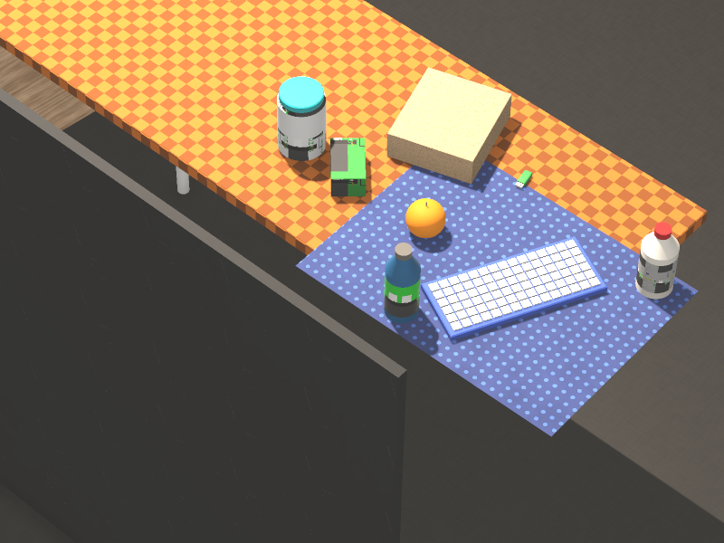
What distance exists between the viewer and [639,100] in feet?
19.077

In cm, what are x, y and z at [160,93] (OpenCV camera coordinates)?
(-38.0, -33.6, 451.2)

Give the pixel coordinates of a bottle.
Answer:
(657,262)

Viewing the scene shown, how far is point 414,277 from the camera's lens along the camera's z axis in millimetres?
4073

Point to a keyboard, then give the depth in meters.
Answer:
(513,288), 4.185 meters

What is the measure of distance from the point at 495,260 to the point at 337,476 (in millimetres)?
540

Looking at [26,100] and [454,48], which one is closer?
[26,100]

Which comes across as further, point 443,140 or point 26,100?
point 26,100

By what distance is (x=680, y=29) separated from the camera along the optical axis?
19.614 ft

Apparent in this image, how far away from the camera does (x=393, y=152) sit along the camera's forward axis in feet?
14.427

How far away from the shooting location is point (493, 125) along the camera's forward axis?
4.383 meters

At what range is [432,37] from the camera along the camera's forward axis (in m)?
5.949

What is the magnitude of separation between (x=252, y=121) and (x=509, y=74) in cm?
152.4

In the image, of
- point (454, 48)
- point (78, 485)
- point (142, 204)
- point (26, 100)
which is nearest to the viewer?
point (142, 204)

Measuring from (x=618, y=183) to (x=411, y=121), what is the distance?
0.396 metres

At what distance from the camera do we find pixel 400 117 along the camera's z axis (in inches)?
172.98

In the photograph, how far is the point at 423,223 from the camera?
166.68 inches

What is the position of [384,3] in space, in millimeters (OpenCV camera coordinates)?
(56, -677, 6029)

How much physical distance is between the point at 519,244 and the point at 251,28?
2.442 feet
